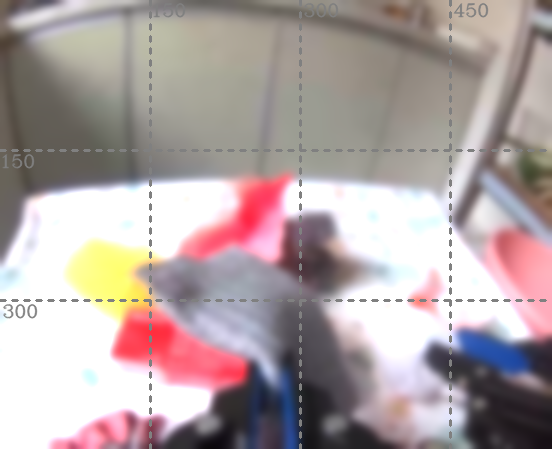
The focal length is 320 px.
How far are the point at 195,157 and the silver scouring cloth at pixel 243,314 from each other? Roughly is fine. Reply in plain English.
Measured point to point, the point at 195,157 and the silver scouring cloth at pixel 243,314 are 89cm apart.

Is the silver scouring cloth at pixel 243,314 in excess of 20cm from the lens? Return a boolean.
false

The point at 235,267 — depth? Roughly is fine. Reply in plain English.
Along the camera's viewing axis, the point at 235,267 is 16cm out.

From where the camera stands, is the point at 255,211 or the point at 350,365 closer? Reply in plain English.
In this photo, of the point at 255,211 and the point at 350,365, the one closer to the camera is the point at 350,365.

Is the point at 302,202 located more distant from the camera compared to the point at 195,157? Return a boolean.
false

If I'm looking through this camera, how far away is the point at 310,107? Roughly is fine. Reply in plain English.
From where the picture was taken, the point at 310,107 is about 93cm away.

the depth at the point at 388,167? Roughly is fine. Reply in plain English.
Relative to the camera, the point at 388,167 sits at a depth of 112cm.

